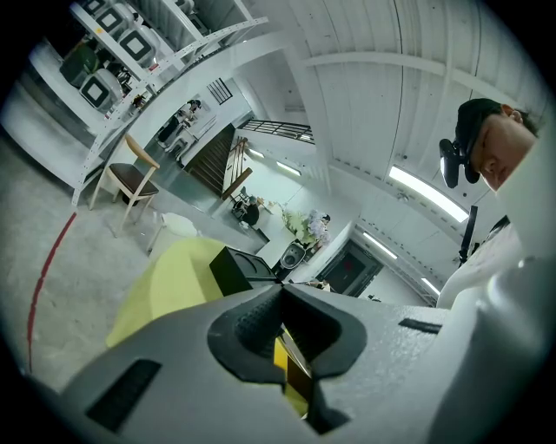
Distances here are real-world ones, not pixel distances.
Question: How far off is the spot at pixel (x=388, y=147) from the spot at pixel (x=365, y=207)? Reply in plain English.
Answer: The distance is about 2.08 m.

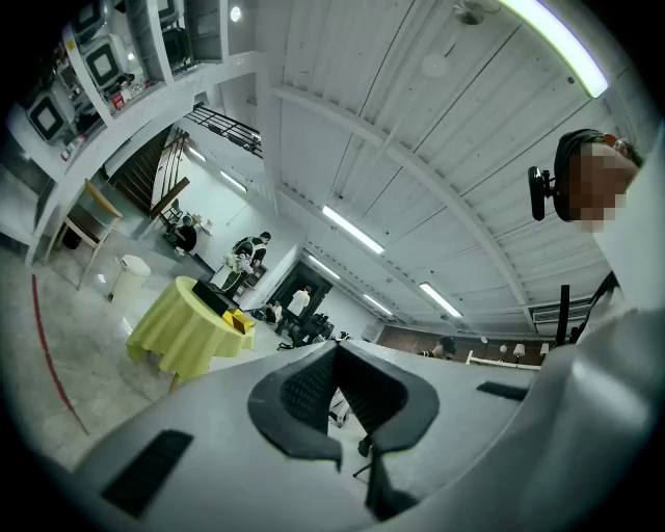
Question: How far off is the spot at pixel (x=361, y=156) from the spot at pixel (x=217, y=222)? Reply in plain English.
Answer: The distance is about 4.25 m.

